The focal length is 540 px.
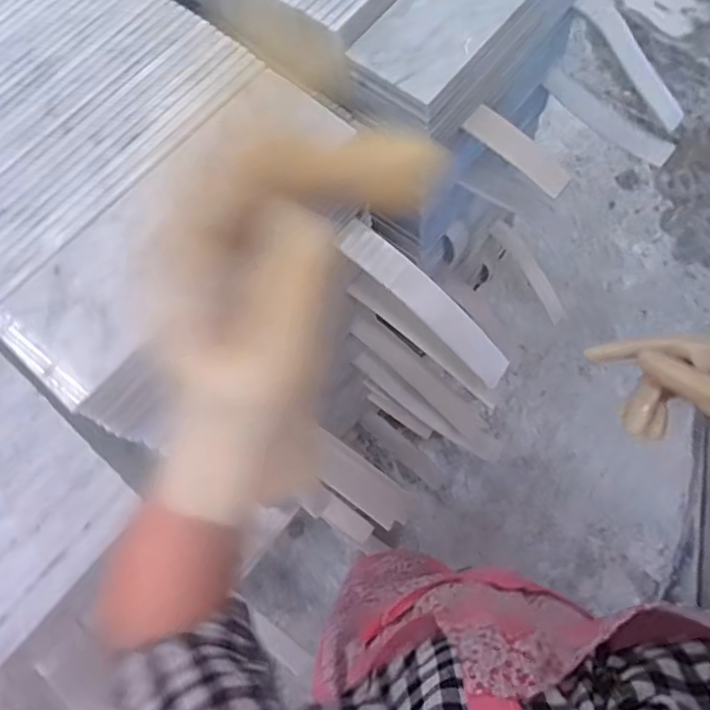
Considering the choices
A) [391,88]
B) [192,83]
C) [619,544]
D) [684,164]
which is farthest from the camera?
[684,164]

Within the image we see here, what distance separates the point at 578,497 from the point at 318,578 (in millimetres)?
619

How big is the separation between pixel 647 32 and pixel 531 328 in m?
1.12

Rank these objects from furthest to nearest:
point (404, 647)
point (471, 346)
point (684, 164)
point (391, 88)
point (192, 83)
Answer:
point (684, 164)
point (471, 346)
point (391, 88)
point (192, 83)
point (404, 647)

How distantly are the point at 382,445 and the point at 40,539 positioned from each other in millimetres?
727

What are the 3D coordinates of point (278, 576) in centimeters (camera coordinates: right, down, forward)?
(-17.2, 48.3, 121.7)

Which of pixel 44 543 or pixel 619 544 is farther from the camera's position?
pixel 619 544

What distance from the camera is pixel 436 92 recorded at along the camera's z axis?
1.596 feet

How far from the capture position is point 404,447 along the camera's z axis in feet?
4.25

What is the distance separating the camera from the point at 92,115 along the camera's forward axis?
0.43 meters

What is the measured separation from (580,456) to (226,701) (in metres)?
1.24

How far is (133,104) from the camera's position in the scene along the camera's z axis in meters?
0.43

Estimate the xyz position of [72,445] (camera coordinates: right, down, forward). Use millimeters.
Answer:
(-467, 148, 867)

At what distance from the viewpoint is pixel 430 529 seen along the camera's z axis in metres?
1.30

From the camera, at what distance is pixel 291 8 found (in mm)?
485

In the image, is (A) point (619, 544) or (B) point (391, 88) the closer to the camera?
(B) point (391, 88)

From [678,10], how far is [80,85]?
1.94 meters

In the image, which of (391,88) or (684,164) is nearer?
(391,88)

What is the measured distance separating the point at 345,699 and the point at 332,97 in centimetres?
53.6

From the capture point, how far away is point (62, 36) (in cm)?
44.6

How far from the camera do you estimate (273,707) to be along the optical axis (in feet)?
0.86

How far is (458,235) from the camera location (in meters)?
0.79

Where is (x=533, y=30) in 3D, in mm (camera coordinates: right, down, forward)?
(189, -348, 569)
